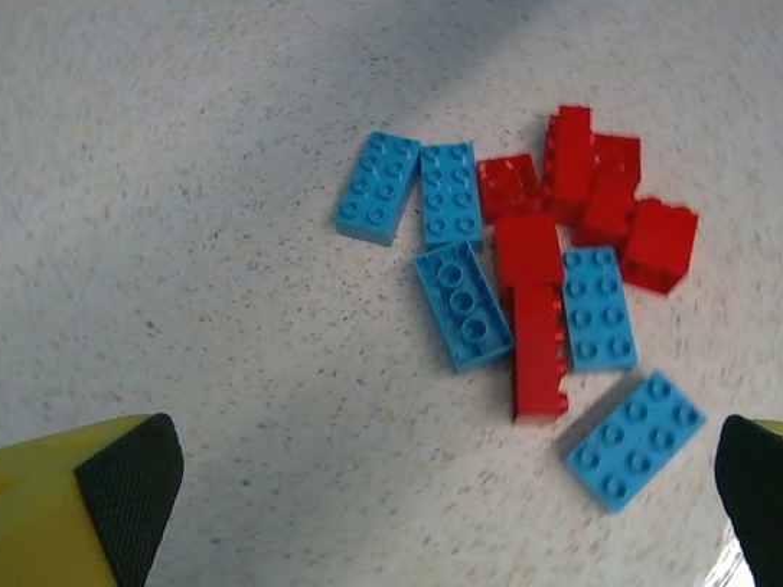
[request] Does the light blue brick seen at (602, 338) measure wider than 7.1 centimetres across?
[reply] nope
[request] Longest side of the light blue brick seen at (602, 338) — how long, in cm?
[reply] The estimate for the length of the light blue brick seen at (602, 338) is 6.3 centimetres.
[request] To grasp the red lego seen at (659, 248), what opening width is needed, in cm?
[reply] Side to side, the width of the red lego seen at (659, 248) is about 3.2 centimetres.
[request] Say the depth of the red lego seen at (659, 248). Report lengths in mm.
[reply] Along the camera's viewing axis, the red lego seen at (659, 248) is 286 millimetres out.
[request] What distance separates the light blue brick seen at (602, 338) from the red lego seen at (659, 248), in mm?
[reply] The light blue brick seen at (602, 338) and the red lego seen at (659, 248) sit about 55 millimetres from each other.
